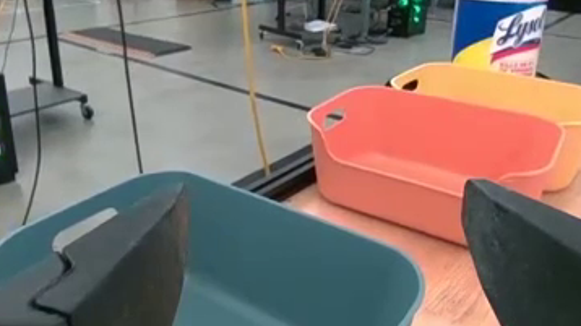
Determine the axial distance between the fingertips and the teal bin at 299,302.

Approx. 164 mm.

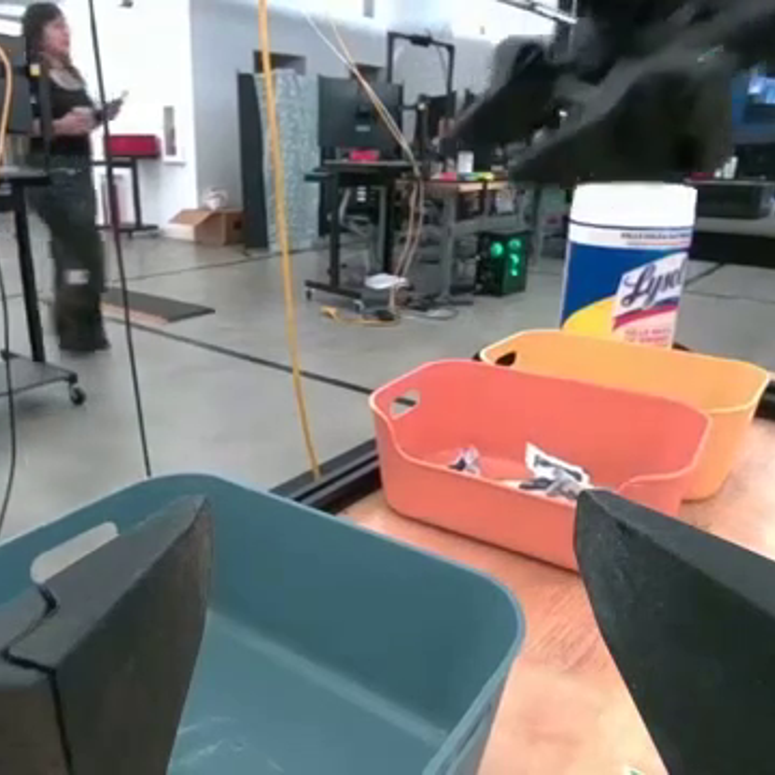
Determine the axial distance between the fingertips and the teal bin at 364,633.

Approx. 161 mm.

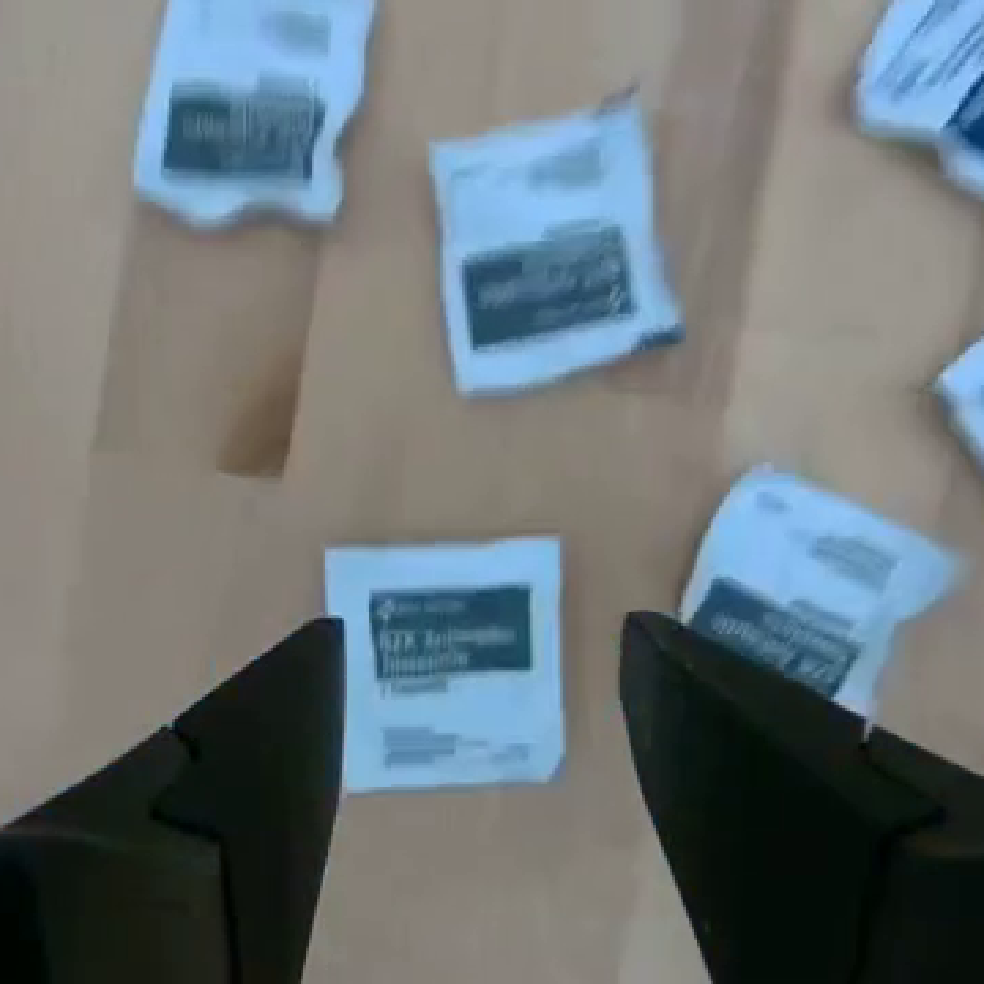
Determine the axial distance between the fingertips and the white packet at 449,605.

Approx. 79 mm.

